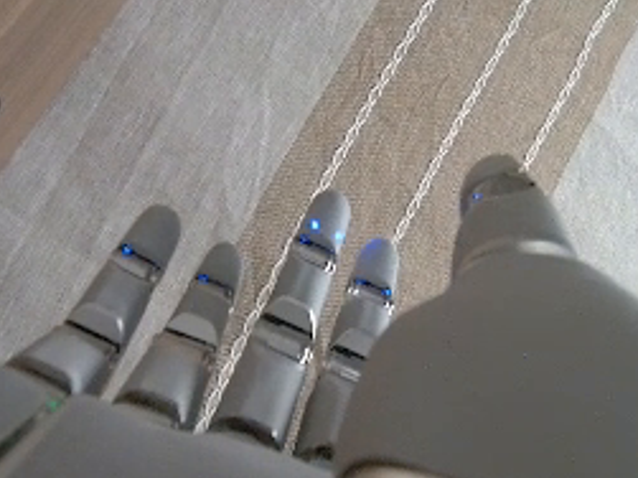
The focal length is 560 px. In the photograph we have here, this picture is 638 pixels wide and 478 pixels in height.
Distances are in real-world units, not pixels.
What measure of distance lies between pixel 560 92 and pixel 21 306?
0.714 meters

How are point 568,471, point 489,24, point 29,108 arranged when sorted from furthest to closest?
point 489,24 > point 29,108 > point 568,471

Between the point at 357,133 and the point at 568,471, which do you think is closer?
the point at 568,471

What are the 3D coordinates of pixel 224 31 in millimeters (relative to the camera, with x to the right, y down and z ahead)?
(-107, -216, 672)

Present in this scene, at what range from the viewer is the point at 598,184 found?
79.5 cm

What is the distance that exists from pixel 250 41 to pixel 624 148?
1.766ft

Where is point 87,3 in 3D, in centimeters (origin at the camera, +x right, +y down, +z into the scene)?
(-21.6, -20.0, 55.1)

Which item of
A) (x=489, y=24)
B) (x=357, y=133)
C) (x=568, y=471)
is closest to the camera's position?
(x=568, y=471)

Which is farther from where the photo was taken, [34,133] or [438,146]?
[438,146]

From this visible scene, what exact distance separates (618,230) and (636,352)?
837 millimetres

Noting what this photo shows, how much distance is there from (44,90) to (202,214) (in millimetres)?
186

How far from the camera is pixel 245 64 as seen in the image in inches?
26.49

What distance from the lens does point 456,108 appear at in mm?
744

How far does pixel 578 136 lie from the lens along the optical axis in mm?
794

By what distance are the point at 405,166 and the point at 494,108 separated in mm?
152

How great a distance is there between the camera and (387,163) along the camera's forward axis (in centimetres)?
70.5

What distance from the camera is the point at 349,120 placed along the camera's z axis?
699mm

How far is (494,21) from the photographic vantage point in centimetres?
77.8

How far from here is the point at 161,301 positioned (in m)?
0.604

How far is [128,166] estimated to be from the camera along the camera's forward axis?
615 millimetres

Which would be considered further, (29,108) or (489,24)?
(489,24)

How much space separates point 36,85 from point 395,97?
15.77 inches

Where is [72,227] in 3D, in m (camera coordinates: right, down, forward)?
(-0.255, -0.009, 0.590)
